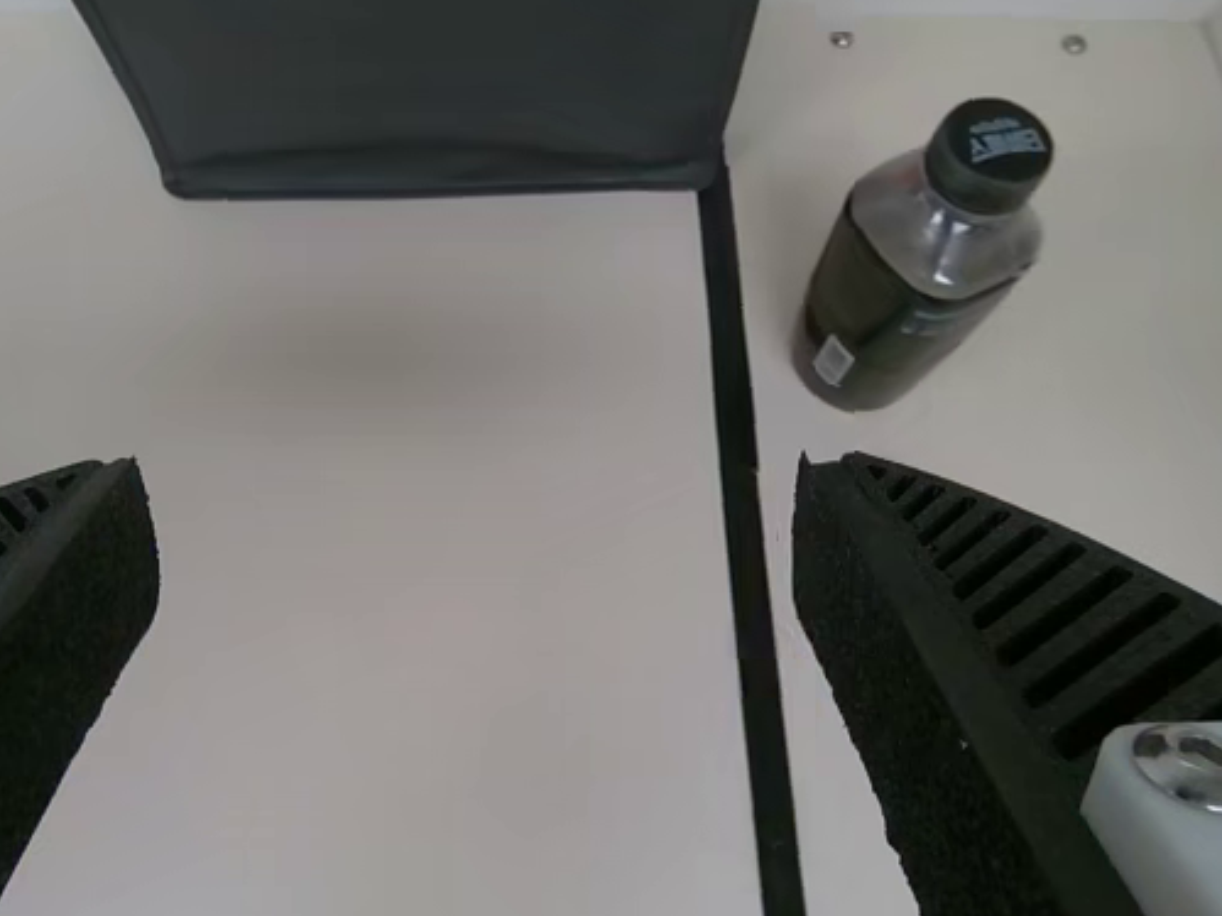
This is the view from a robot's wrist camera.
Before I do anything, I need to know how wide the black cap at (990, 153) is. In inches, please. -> approximately 1.5 inches
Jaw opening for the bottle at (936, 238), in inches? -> approximately 2.9 inches
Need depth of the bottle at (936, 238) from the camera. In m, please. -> approximately 0.359 meters
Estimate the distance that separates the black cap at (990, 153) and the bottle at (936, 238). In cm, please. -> approximately 3.8 centimeters
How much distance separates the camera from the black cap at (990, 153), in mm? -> approximately 330 millimeters
